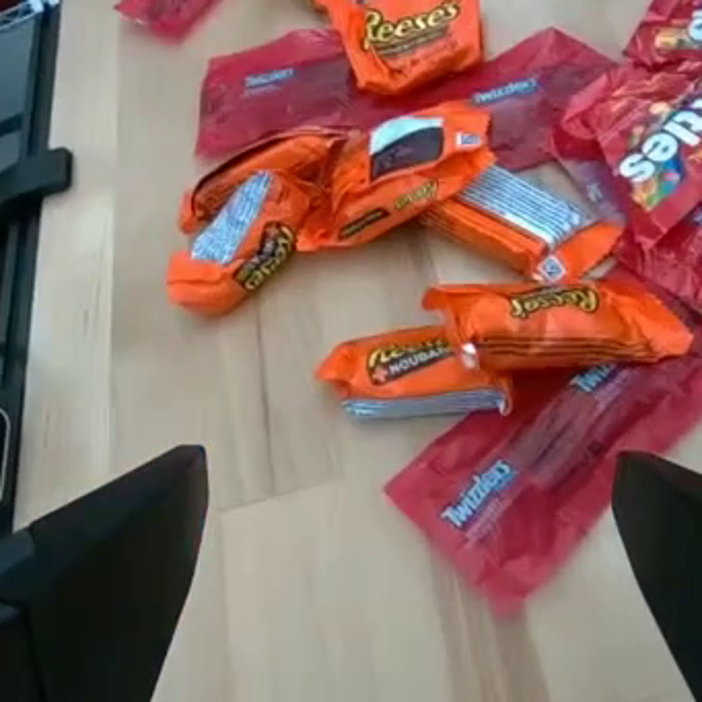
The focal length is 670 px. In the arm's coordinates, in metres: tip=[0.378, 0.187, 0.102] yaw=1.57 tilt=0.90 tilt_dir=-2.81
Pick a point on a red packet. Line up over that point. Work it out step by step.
Red packet: at (501, 493)
Where the gripper would land: (519, 566)
Error right in the picture ≈ -0.003 m
Error up in the picture ≈ 0.021 m
Picture right, in the arm's axes = (cos(yaw), sin(yaw)) = (cos(1.57), sin(1.57)) = (0.001, 1.000)
Picture up, in the arm's axes = (-sin(yaw), cos(yaw)) = (-1.000, 0.001)
Move = error right × picture right + error up × picture up = -0.003 × (0.001, 1.000) + 0.021 × (-1.000, 0.001) = (-0.021, -0.003) m
Goal = tip + move = (0.378, 0.187) + (-0.021, -0.003) = (0.357, 0.184) m
Length of the move = √((-0.021)² + (-0.003)²) = 0.021 m
Lined up before the move (within 0.02 m)? 0.021 ≥ 0.02, so no
